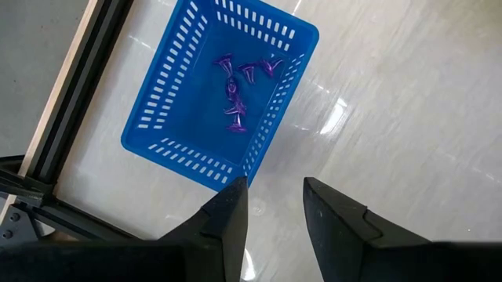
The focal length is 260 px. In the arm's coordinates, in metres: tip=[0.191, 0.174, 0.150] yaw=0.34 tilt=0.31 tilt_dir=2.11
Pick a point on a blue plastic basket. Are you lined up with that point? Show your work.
Blue plastic basket: pixel (176, 93)
Spot straight below the gripper: (273, 155)
Gap right in the image ≈ -0.094 m
Gap up in the image ≈ 0.062 m
Image right, in the arm's axes = (cos(yaw), sin(yaw)) = (cos(0.34), sin(0.34)) = (0.943, 0.333)
Image up, in the arm's axes = (-sin(yaw), cos(yaw)) = (-0.333, 0.943)
Move = gap right * image right + gap up * image up = -0.094 * (0.943, 0.333) + 0.062 * (-0.333, 0.943) = (-0.109, 0.027) m
Target = tip + move = (0.191, 0.174) + (-0.109, 0.027) = (0.082, 0.201) m
Distance to move = sqrt((-0.109)^2 + 0.027^2) = 0.112 m
Lined up (within 0.02 m)? 0.112 >= 0.02, so no
